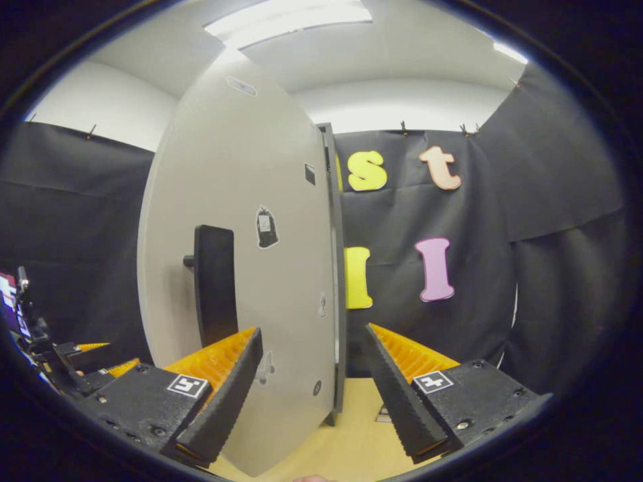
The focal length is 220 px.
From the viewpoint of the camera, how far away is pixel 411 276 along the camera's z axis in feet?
2.737

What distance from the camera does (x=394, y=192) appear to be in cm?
93.6

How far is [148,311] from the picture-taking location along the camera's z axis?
0.327 ft

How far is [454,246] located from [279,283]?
2.694 feet

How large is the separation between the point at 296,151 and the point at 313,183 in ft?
0.255

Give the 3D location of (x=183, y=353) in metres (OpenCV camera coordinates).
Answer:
(-0.101, 0.096, 0.114)

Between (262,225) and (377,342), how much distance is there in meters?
0.182

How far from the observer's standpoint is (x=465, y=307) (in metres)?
0.737

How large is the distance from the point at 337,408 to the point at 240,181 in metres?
0.600

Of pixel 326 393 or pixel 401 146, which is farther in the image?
pixel 401 146

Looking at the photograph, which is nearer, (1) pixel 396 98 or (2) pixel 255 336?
(2) pixel 255 336

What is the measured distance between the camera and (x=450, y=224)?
81.1 cm

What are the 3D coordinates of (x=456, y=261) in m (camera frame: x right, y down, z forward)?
(0.575, 0.093, 0.778)

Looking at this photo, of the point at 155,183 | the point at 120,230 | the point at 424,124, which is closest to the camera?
the point at 155,183

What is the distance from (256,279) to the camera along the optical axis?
0.213 meters

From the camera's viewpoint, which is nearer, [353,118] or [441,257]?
[441,257]

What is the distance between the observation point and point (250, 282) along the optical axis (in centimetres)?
20.3

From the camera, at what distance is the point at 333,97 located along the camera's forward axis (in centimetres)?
115.8

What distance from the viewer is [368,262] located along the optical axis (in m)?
0.902

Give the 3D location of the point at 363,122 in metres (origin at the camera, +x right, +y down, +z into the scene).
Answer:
(0.255, -0.772, 1.051)

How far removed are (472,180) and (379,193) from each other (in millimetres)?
480

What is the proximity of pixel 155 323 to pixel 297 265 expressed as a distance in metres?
0.214

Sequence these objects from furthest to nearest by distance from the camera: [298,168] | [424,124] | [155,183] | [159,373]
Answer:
[424,124] → [298,168] → [155,183] → [159,373]
